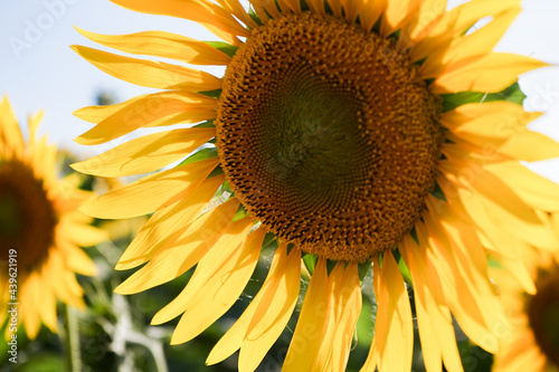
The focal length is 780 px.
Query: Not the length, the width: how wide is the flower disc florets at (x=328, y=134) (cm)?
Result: 13.1 centimetres
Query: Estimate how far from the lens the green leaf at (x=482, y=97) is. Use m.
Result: 0.370 metres
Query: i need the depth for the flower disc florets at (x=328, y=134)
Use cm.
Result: 39.2 centimetres
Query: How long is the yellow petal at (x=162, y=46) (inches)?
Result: 3.4 inches
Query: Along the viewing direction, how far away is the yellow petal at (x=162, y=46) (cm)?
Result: 43.9 centimetres
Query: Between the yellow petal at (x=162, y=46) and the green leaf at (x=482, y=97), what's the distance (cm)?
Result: 17.9 centimetres
